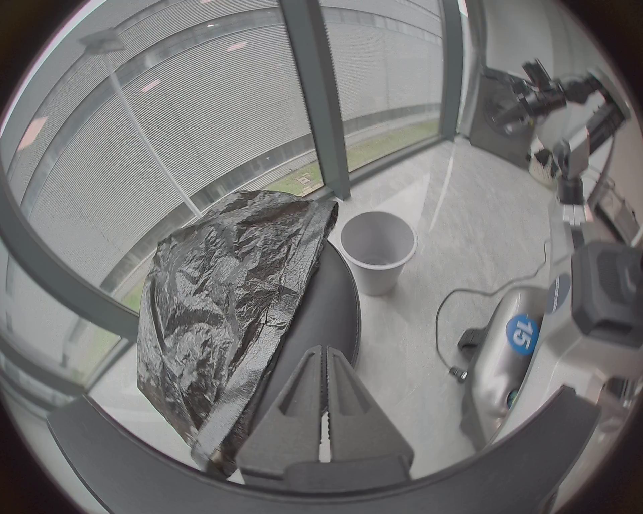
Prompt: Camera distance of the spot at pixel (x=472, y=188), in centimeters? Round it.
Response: The z-distance from the camera to the spot at pixel (x=472, y=188) is 84 centimeters.

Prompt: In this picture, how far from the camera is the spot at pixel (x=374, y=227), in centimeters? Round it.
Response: The camera sees the spot at pixel (x=374, y=227) at a depth of 59 centimeters.

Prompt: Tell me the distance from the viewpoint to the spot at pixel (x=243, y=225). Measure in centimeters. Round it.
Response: The spot at pixel (x=243, y=225) is at a depth of 21 centimeters.

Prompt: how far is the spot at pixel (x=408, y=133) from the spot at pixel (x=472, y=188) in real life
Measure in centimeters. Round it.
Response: The segment joining the spot at pixel (x=472, y=188) and the spot at pixel (x=408, y=133) has a length of 71 centimeters.

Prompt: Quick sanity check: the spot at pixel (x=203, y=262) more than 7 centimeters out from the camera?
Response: yes

